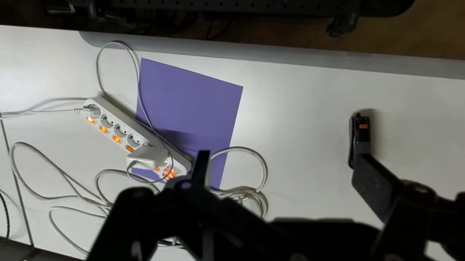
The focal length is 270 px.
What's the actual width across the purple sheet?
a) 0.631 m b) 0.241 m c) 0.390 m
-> b)
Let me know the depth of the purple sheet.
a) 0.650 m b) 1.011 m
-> a)
